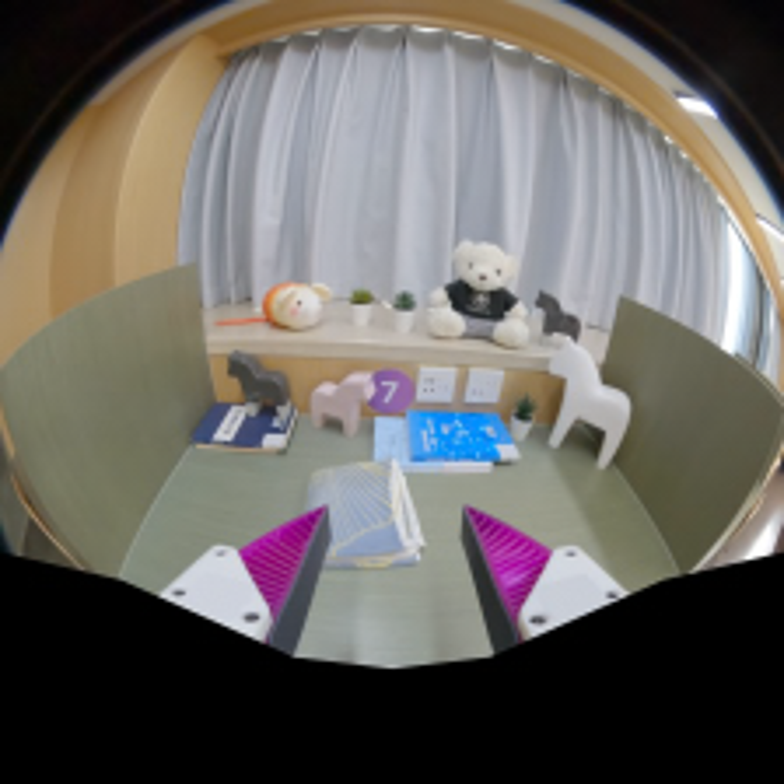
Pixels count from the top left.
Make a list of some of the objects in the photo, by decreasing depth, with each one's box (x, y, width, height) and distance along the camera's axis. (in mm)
1. small potted plant: [350, 287, 24, 39]; 758 mm
2. small potted plant: [392, 290, 24, 42]; 727 mm
3. purple round sign: [368, 368, 48, 45]; 717 mm
4. white wall socket: [466, 368, 38, 34]; 711 mm
5. white wall socket: [416, 368, 39, 34]; 706 mm
6. dark gray horse figurine: [536, 290, 45, 53]; 704 mm
7. small potted plant: [511, 392, 25, 49]; 698 mm
8. white teddy bear: [427, 242, 101, 108]; 698 mm
9. blue book: [374, 416, 120, 56]; 688 mm
10. orange and white plush toy: [217, 284, 115, 45]; 666 mm
11. blue book: [406, 410, 112, 52]; 666 mm
12. pink horse figurine: [312, 371, 62, 67]; 645 mm
13. dark blue book: [192, 402, 106, 50]; 630 mm
14. dark gray horse figurine: [228, 350, 62, 63]; 628 mm
15. white horse figurine: [550, 336, 80, 133]; 588 mm
16. folded light blue cloth: [304, 462, 120, 105]; 474 mm

